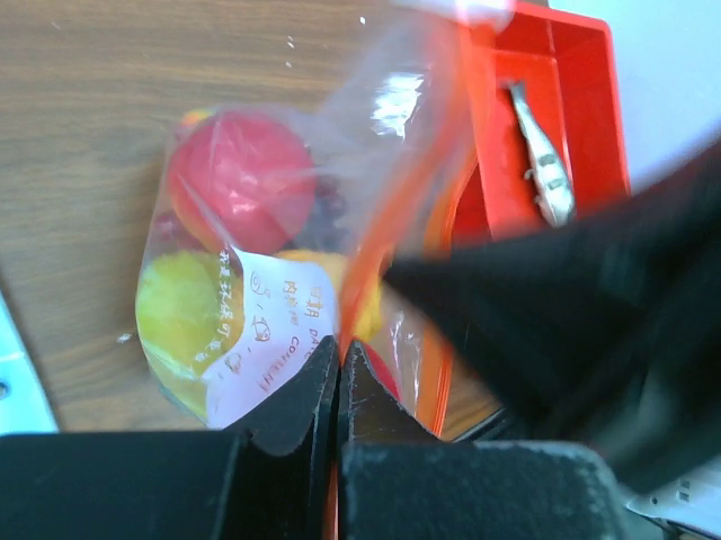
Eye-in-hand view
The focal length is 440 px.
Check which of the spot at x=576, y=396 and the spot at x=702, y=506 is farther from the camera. When the spot at x=576, y=396 and the spot at x=702, y=506 are compared by camera distance, the farther is the spot at x=702, y=506.
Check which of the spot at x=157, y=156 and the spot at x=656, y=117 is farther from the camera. When the spot at x=157, y=156 and the spot at x=656, y=117 are compared by camera distance, the farther is the spot at x=656, y=117.
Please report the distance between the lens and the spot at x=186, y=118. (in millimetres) Looking through the camera, the spot at x=186, y=118 is about 355 millimeters away.
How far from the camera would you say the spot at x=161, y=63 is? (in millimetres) Relative to the camera, the spot at x=161, y=63 sits at a depth of 352 millimeters.
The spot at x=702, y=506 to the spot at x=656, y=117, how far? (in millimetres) The real-world distance between the spot at x=702, y=506 and the spot at x=656, y=117 is approximately 506 millimeters.
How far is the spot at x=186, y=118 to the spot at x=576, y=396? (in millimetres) The actual distance between the spot at x=186, y=118 and the spot at x=576, y=396 is close to 350 millimeters.
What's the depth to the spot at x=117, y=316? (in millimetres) Relative to the camera, the spot at x=117, y=316 sits at a depth of 332 millimeters.
